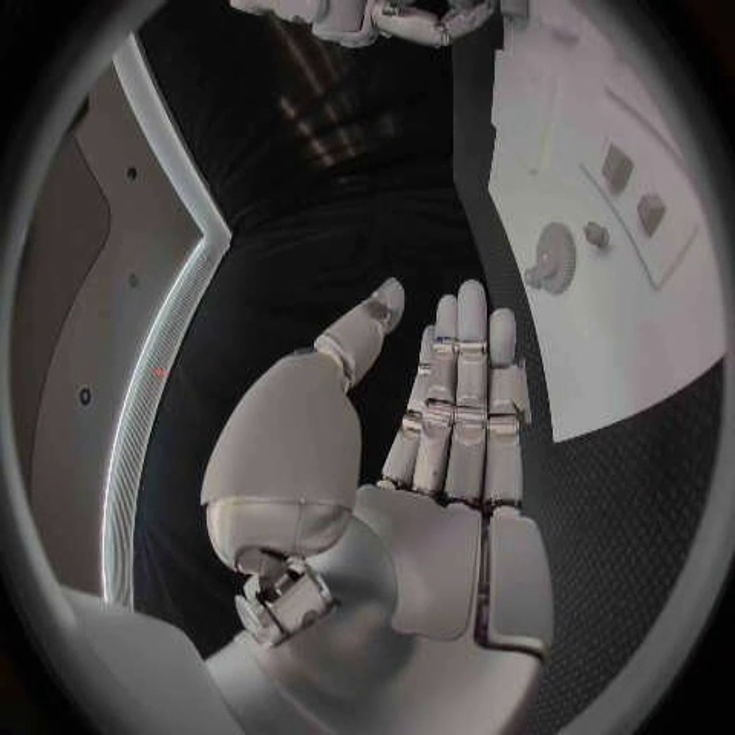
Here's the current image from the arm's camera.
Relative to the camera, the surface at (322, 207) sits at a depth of 1165 millimeters.
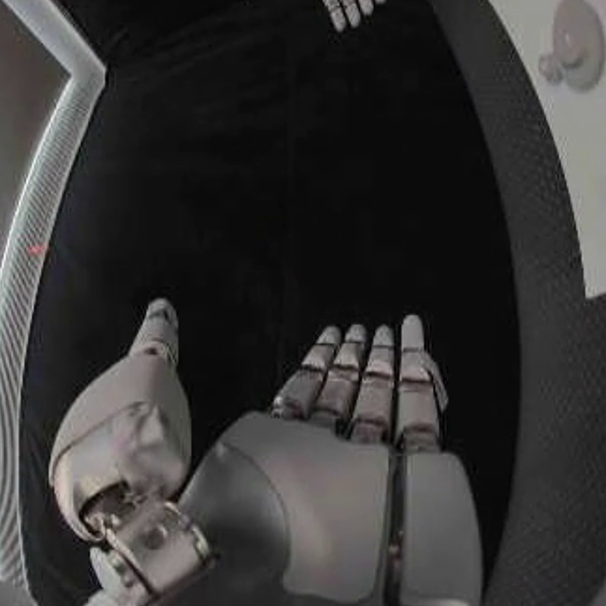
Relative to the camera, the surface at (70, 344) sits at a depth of 792 millimeters.
